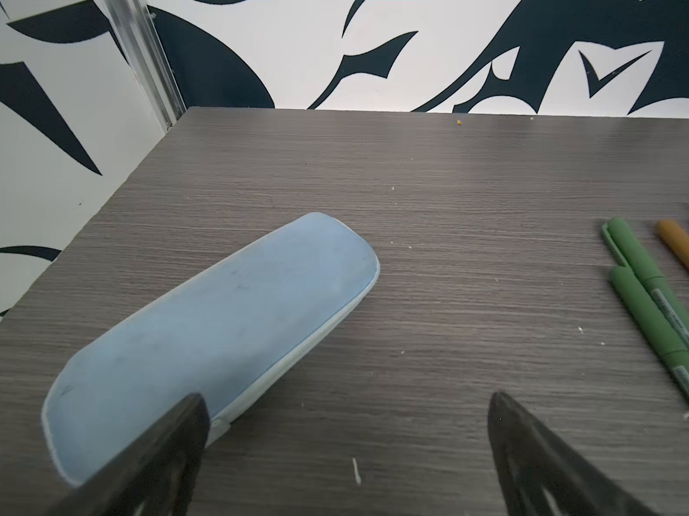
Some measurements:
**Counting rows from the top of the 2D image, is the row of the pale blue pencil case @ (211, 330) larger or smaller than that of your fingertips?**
smaller

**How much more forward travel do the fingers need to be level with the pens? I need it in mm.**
82

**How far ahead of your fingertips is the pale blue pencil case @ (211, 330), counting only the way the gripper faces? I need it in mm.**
51

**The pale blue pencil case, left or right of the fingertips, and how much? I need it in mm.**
left 66

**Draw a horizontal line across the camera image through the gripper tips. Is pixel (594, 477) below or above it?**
below

